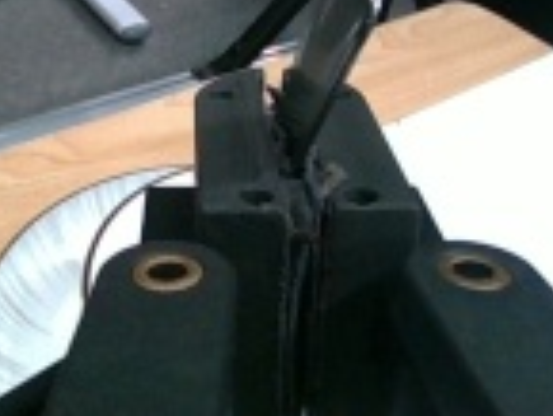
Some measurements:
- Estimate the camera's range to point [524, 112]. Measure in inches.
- 19.5 inches
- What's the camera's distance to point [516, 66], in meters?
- 0.563 meters
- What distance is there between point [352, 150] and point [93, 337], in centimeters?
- 4.1 centimeters
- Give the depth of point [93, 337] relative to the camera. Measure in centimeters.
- 6.6 centimeters
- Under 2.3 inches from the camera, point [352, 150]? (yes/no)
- No
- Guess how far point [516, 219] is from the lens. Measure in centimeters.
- 42.2 centimeters
